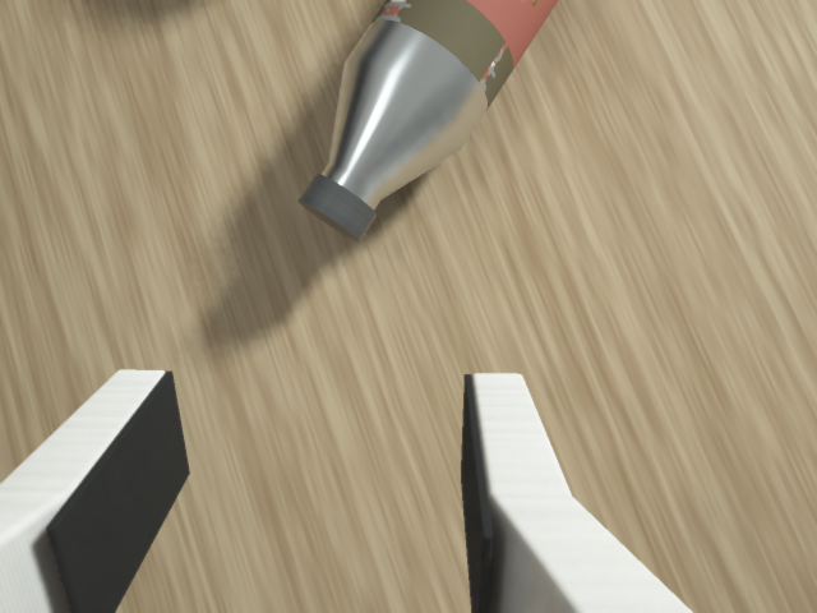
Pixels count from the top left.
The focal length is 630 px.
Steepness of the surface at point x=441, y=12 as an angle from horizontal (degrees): 4°
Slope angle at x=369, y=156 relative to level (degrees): 29°
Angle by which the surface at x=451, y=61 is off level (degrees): 31°
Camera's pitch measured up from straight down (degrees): 10°
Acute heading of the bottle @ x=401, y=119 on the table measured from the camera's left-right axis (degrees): 57°
